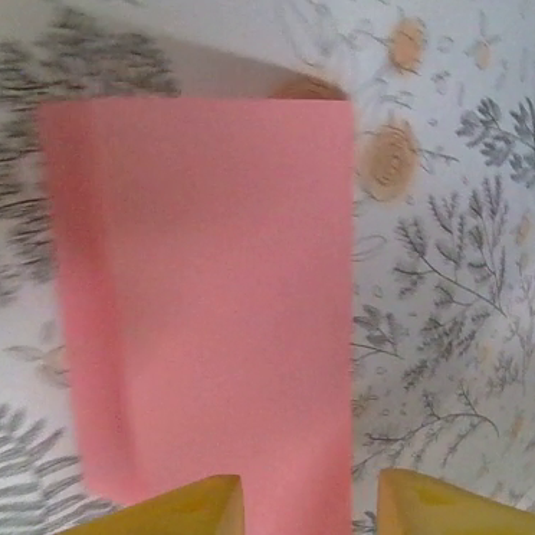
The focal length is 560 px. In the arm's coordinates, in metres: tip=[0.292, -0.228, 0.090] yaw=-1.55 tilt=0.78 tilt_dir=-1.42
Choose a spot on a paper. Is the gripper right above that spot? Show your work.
Paper: pixel (212, 322)
Spot straight below the gripper: (127, 371)
Offset right in the picture: about 0.025 m
Offset up in the picture: about 0.005 m
Picture right, in the arm's axes = (cos(yaw), sin(yaw)) = (cos(-1.55), sin(-1.55)) = (0.021, -1.000)
Picture up, in the arm's axes = (-sin(yaw), cos(yaw)) = (1.000, 0.021)
Move = offset right * picture right + offset up * picture up = 0.025 * (0.021, -1.000) + 0.005 * (1.000, 0.021) = (0.006, -0.025) m
Target = tip + move = (0.292, -0.228) + (0.006, -0.025) = (0.298, -0.253) m
Distance to move = sqrt(0.006^2 + (-0.025)^2) = 0.026 m
Lined up (within 0.02 m)? 0.026 >= 0.02, so no
